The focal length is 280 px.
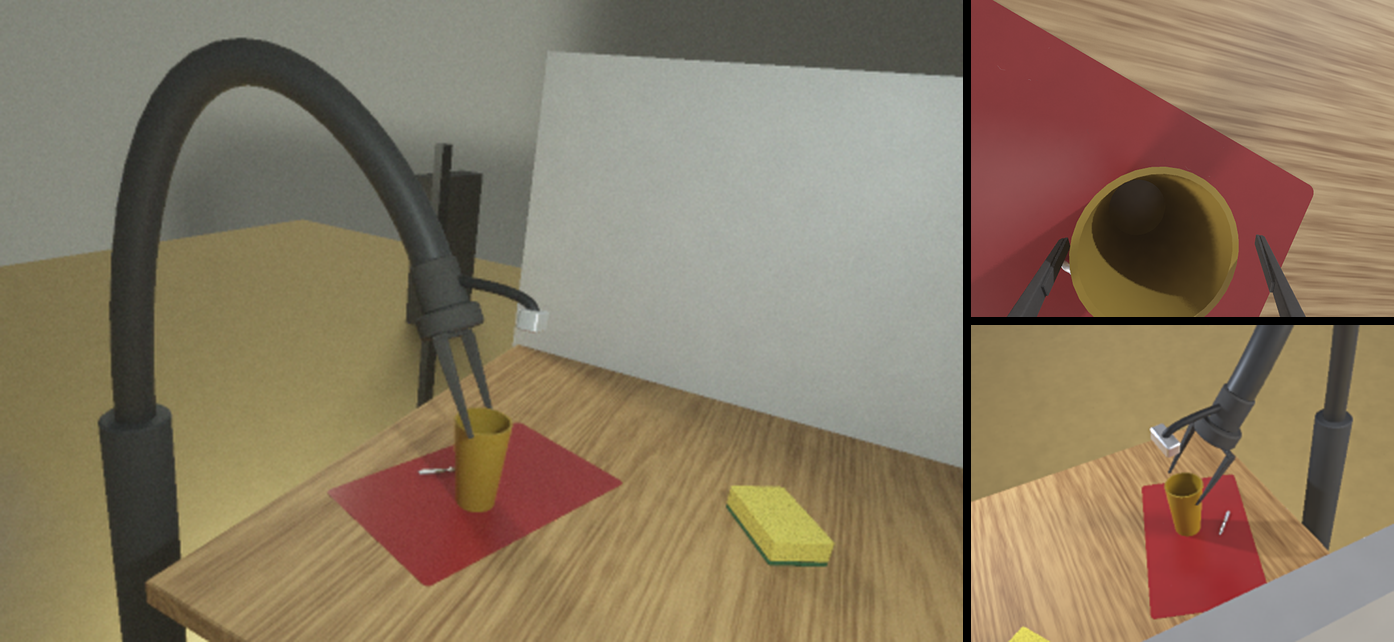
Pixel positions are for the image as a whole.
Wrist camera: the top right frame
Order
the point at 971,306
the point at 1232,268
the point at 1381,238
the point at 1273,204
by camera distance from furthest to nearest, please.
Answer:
the point at 1381,238
the point at 1273,204
the point at 971,306
the point at 1232,268

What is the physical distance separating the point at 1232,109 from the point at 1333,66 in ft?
0.373

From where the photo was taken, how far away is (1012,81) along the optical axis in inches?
8.07

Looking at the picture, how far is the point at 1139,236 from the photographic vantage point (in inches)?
8.67

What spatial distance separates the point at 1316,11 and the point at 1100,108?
22.0 cm

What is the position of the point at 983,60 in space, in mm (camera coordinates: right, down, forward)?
(-141, -69, 201)

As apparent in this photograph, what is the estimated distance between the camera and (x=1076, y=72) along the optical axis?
8.48 inches

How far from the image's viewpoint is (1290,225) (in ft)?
0.854

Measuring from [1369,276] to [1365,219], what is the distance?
5.8 centimetres

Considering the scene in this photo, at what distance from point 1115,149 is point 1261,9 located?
0.590ft

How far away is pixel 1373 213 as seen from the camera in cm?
28.3

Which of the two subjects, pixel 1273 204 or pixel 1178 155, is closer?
pixel 1178 155

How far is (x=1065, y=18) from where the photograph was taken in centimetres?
21.4

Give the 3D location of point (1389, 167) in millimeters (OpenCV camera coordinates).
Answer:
(211, 9, 288)

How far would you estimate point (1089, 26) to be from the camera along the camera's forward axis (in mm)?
218

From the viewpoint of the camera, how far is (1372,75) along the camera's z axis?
0.927 ft

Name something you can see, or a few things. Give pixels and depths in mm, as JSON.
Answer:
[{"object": "cup", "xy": [1154, 246], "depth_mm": 197}]

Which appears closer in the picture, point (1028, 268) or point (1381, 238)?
point (1028, 268)
